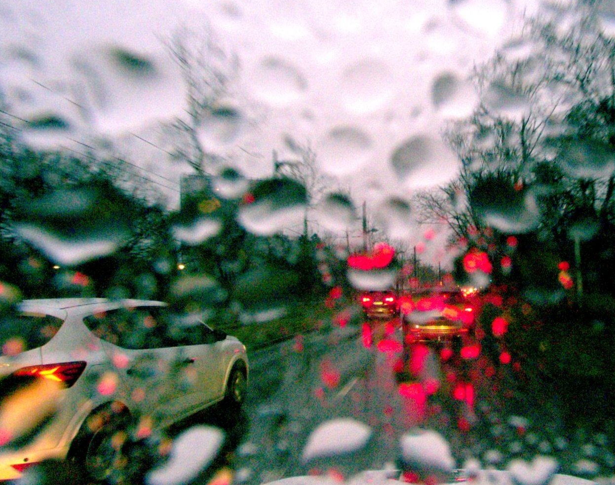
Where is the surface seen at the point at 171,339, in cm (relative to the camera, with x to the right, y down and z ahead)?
(-132, 99, 526)

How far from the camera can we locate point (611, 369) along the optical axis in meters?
6.38

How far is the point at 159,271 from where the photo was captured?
189 feet

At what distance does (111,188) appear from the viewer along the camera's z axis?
25.4 meters

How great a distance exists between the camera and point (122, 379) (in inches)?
170

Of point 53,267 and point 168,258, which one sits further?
point 168,258

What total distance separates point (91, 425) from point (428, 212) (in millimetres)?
30927

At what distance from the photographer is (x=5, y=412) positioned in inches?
131

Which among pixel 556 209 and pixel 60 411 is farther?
pixel 556 209

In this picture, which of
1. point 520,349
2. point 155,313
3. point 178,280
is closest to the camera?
point 155,313

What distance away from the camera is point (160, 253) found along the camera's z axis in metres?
63.4

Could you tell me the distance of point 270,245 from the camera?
150 feet

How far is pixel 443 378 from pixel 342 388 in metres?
4.14

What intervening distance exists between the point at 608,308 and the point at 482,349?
4.17 meters

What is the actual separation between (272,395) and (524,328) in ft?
30.1

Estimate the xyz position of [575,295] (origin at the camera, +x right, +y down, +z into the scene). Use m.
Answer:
(8.93, 1.67, 14.44)

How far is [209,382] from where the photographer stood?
5.67 metres

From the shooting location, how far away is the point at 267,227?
45.3m

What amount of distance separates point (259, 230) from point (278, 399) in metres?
38.4

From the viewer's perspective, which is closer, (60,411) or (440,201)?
(60,411)

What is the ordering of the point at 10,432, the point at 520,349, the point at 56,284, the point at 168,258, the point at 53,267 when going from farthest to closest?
the point at 168,258 > the point at 53,267 > the point at 56,284 > the point at 520,349 > the point at 10,432

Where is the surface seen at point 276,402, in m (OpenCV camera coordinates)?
(-0.38, 2.15, 6.62)

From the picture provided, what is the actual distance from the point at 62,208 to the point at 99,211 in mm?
11979
